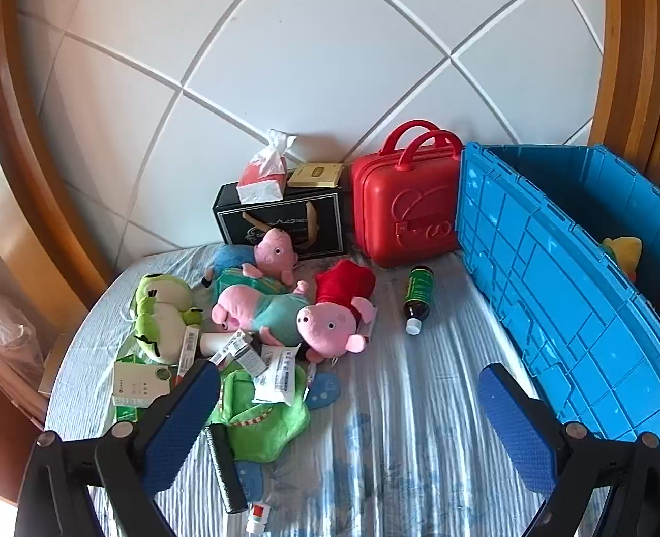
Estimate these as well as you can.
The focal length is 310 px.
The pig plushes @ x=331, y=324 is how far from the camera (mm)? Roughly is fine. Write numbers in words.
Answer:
Five hundred two millimetres
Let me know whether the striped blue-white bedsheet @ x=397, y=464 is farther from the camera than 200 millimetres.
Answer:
Yes
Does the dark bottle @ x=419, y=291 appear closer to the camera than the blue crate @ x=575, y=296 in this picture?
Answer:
No
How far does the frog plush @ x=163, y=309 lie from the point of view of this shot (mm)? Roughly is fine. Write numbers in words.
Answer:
Five hundred fifty-nine millimetres
